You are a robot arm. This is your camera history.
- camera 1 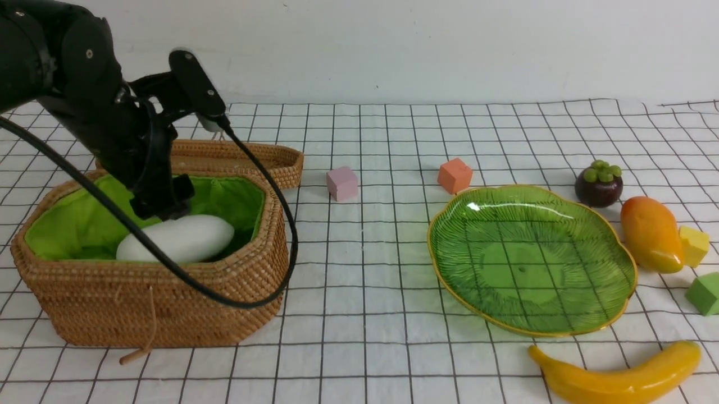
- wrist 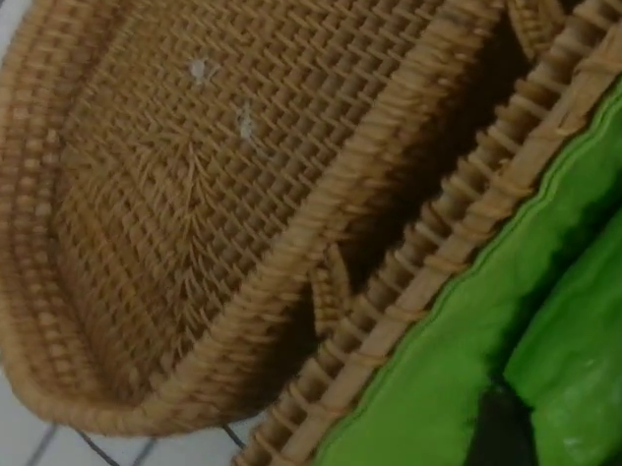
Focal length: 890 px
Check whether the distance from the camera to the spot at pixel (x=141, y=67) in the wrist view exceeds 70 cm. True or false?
false
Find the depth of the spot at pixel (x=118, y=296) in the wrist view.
31.3 cm from the camera.
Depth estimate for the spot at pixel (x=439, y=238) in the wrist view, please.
17.4 cm or so.
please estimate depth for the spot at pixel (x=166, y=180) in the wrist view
The spot at pixel (x=166, y=180) in the wrist view sits about 30.6 cm away.
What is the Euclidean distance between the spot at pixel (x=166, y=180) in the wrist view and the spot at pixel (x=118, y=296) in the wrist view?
I get 4.3 cm.
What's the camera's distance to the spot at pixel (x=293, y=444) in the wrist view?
Estimated at 19.2 cm.
